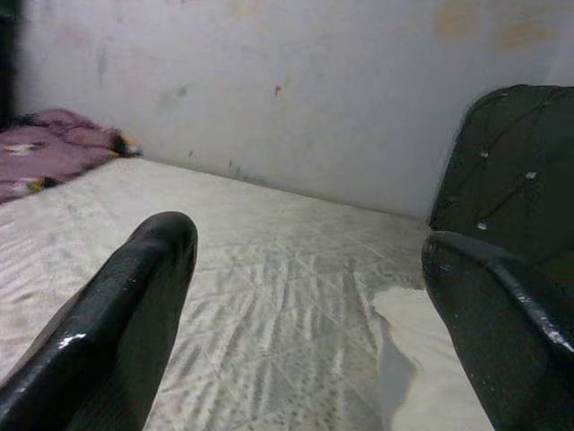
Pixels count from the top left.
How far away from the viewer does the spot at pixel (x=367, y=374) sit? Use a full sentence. The distance between the lens and the spot at pixel (x=367, y=374) is 67.2 cm.
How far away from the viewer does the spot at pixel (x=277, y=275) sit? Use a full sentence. The distance between the lens and the spot at pixel (x=277, y=275) is 92.2 cm.
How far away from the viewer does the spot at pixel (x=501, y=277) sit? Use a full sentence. The distance between the lens and the spot at pixel (x=501, y=277) is 7.0 cm.
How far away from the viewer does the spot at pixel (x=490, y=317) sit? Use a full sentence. The distance between the lens and the spot at pixel (x=490, y=317) is 7.2 cm.
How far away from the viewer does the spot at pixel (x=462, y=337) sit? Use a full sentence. The distance between the lens and the spot at pixel (x=462, y=337) is 8.3 cm.
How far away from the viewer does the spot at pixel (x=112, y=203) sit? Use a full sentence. The distance between the lens and the spot at pixel (x=112, y=203) is 112.8 cm.
